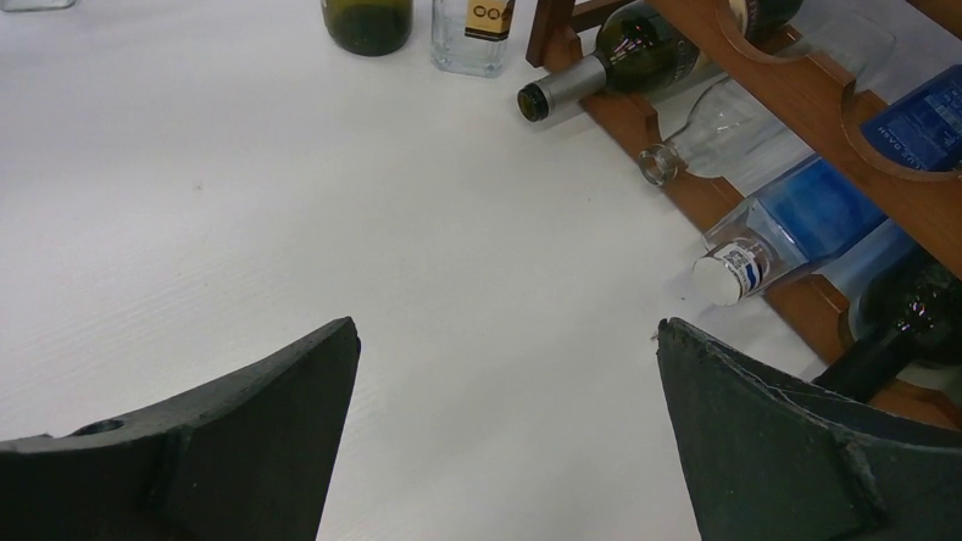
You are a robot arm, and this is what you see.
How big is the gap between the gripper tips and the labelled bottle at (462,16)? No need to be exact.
about 33 cm
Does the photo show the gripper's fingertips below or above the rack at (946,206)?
below
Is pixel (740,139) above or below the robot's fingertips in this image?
above
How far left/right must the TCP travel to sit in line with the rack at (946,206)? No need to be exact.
22 cm right
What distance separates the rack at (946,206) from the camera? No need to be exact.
about 26 cm
